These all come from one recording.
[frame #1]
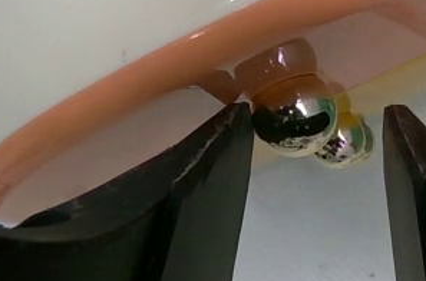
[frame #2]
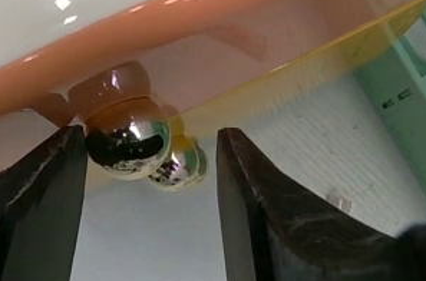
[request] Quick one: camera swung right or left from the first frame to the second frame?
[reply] Right.
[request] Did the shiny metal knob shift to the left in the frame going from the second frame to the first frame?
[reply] No.
